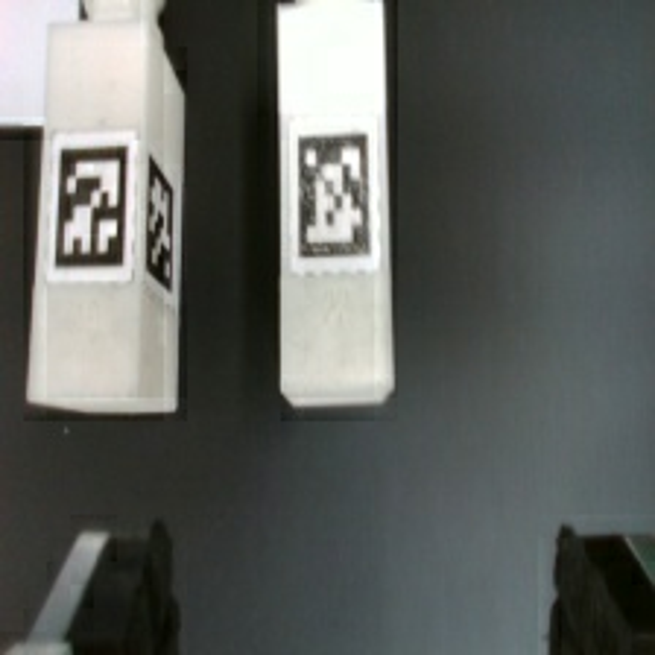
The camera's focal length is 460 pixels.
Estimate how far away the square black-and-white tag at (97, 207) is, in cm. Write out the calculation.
Actual span ≈ 2.3 cm
Edges: (50, 206), (131, 208)
Apparent span = sqrt((131 - 50)^2 + (208 - 206)^2) = 81 px
Distance from the camera = focal length * actual span / apparent span = 460 * 2.3 / 81 = 13.1 cm
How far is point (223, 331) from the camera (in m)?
0.155
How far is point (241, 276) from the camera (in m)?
0.157
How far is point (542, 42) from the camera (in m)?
0.167
